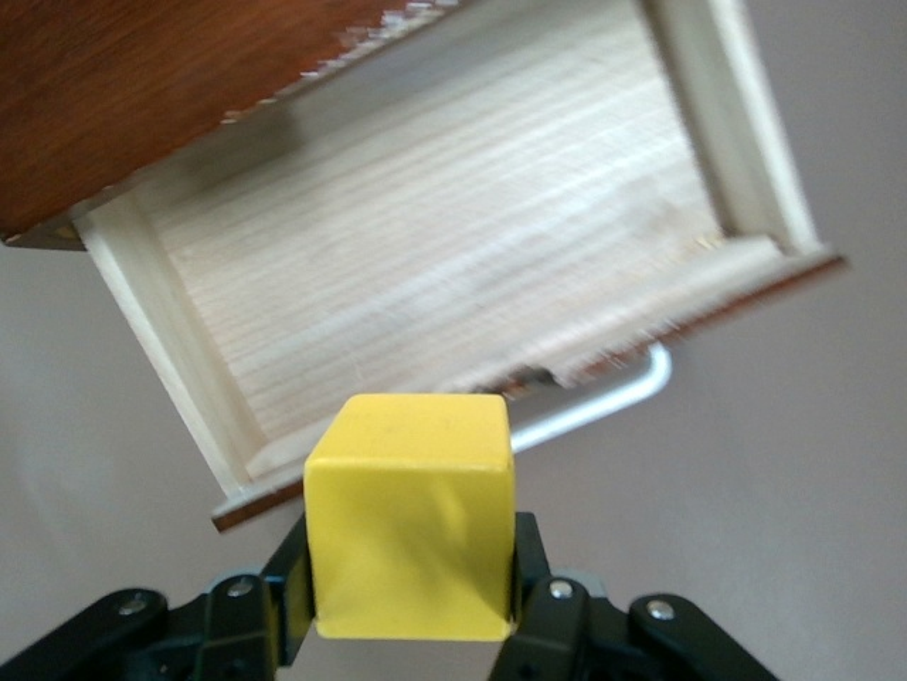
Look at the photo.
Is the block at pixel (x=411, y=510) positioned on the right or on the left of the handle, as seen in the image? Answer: left
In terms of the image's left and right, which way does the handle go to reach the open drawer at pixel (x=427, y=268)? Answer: left
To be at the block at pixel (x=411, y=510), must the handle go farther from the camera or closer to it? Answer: closer
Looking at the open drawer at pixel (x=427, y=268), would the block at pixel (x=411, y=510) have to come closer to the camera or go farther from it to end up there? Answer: farther
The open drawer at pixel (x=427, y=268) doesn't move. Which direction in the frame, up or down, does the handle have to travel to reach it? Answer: up
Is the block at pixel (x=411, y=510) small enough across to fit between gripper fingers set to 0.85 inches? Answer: nope
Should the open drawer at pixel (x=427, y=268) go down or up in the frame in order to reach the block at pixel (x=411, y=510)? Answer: down
